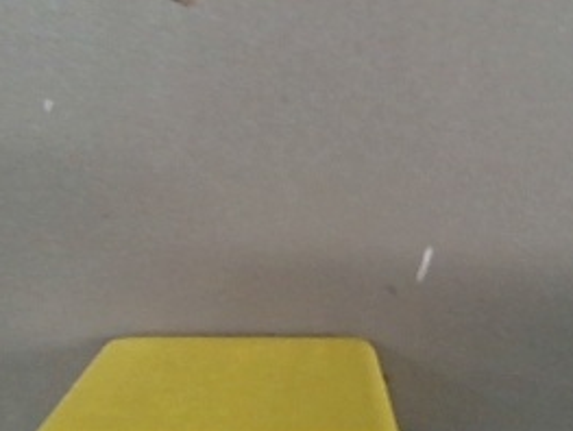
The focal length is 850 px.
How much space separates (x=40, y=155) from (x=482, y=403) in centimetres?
9.3

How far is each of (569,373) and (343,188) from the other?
2.12 inches

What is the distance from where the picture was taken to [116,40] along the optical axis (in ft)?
0.495

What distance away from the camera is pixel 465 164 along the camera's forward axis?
0.151 metres

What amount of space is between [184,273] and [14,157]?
0.038 m

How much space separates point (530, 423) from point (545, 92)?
0.061m

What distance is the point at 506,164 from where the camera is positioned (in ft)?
0.493

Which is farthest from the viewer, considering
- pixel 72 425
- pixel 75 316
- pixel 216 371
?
pixel 75 316

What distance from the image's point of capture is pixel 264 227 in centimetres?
15.4

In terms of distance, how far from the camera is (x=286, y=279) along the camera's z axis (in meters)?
0.155

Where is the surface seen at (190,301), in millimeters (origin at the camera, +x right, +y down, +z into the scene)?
(-18, 16, 157)

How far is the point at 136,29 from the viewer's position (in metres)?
0.150

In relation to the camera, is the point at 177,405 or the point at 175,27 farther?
the point at 175,27

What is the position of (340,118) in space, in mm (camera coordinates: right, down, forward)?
(10, -17, 151)

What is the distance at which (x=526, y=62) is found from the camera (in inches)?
5.80

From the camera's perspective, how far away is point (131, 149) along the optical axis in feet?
0.503

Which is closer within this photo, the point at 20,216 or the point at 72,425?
the point at 72,425

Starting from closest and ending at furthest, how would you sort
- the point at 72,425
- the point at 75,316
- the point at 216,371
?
the point at 72,425 < the point at 216,371 < the point at 75,316

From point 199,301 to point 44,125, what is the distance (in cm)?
4.3

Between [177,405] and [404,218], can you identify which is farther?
[404,218]

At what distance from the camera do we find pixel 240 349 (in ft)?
0.493

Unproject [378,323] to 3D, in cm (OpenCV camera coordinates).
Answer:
(1.7, 2.0, 15.6)
